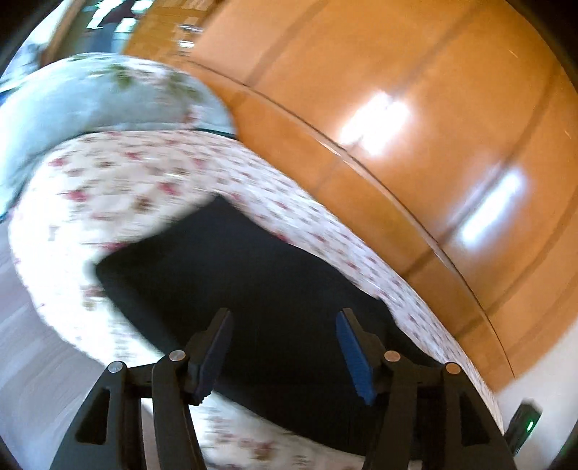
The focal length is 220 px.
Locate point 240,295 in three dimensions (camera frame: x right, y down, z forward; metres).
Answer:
(-0.043, 0.042, 0.207)

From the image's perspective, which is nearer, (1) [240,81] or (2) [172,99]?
(2) [172,99]

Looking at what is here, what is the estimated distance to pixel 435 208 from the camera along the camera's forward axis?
1.760 feet

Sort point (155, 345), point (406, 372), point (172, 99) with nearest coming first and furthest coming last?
point (406, 372) → point (155, 345) → point (172, 99)

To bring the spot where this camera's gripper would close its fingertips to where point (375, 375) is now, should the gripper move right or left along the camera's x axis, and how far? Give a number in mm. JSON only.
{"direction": "right", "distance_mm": 33}

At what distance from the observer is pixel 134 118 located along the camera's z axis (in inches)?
12.49

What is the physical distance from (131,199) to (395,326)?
1.367 feet

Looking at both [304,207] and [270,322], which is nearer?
[270,322]

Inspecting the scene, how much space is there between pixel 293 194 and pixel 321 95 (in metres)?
0.324

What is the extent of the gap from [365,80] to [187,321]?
27.20 inches

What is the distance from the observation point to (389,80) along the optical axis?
437mm

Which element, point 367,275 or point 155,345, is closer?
point 155,345

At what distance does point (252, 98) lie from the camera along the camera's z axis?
1.917ft

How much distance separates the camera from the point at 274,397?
0.514 feet

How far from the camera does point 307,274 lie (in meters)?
0.286

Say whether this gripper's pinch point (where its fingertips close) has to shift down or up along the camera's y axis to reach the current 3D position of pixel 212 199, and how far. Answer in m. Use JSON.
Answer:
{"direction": "up", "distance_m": 0.106}

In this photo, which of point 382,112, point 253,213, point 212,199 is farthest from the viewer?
point 382,112

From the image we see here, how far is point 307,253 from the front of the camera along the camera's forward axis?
12.82 inches

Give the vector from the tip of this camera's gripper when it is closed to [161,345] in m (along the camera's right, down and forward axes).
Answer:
(-0.088, 0.032, 0.001)

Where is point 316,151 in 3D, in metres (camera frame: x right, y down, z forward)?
(0.092, -0.289, 0.596)

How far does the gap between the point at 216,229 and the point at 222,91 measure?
64.5 cm

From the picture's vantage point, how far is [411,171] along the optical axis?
1.725 ft

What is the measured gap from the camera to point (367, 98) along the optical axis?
0.486m

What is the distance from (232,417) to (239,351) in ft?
0.189

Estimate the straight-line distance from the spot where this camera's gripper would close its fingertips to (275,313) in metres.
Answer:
0.092

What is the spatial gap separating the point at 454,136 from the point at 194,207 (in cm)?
67.8

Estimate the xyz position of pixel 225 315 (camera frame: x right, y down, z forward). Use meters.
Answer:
(-0.030, 0.032, 0.107)
